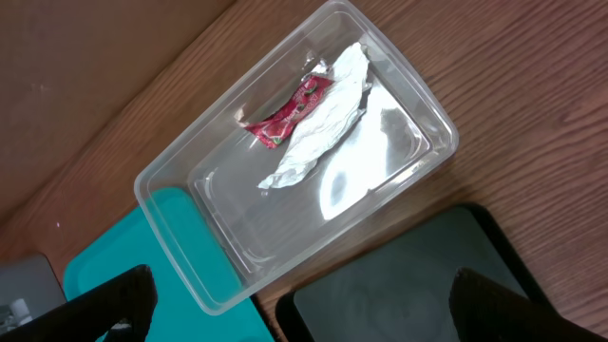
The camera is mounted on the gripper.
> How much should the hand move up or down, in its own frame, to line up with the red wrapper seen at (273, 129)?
Shift 44 mm down.
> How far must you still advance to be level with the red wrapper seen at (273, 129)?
301 mm.
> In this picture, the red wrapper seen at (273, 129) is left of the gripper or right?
From what I can see, left.
